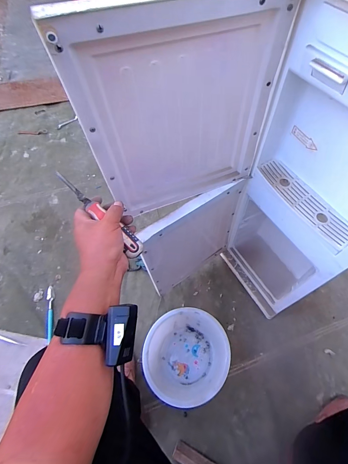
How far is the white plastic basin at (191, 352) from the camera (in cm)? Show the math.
Opposite edges: (184, 307), (184, 410)
Physical size: about 31.5 cm
Size in pixels = 410 - 307 = 103 px
Focal length: about 260 px
Depth = focal length * physical size / size in pixels = 260 * 31.5 / 103 = 79.5 cm
